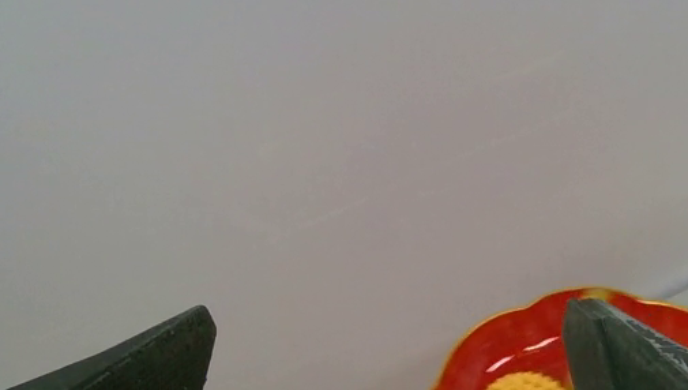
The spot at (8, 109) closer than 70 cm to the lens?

yep

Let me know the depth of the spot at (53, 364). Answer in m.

Its depth is about 0.428 m.

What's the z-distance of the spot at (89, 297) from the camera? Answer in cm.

It's about 40.4 cm away.

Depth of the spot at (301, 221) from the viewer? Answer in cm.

Looks like 40.7 cm.

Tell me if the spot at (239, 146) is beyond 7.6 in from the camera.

yep

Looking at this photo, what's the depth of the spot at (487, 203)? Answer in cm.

43.0 cm or so.

